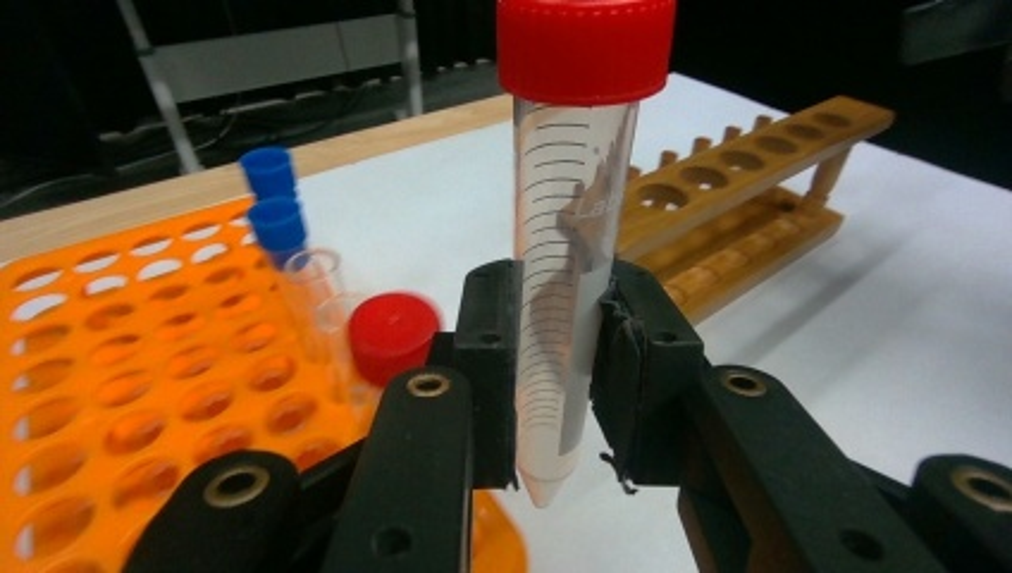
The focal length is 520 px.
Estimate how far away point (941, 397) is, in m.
0.25
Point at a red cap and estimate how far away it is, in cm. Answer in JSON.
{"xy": [395, 321], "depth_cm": 11.1}
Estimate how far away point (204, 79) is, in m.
1.46
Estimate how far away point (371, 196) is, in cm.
37.9
